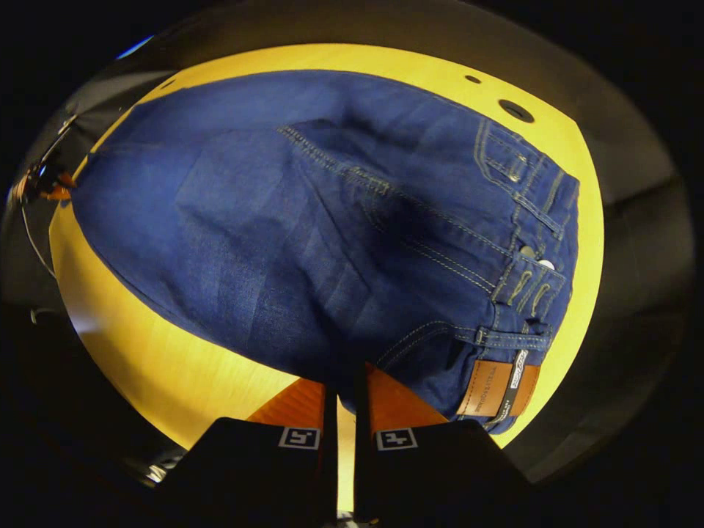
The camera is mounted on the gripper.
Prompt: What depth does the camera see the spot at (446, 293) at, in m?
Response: Around 0.148 meters.

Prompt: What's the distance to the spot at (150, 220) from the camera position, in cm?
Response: Around 15.7 centimeters.

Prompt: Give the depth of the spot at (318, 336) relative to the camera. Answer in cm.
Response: Around 14.1 centimeters.

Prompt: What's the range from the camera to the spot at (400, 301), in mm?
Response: Around 149 millimeters.

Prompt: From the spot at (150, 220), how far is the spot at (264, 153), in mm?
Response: Around 131 millimeters.

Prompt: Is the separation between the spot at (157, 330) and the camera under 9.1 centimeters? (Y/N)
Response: N.

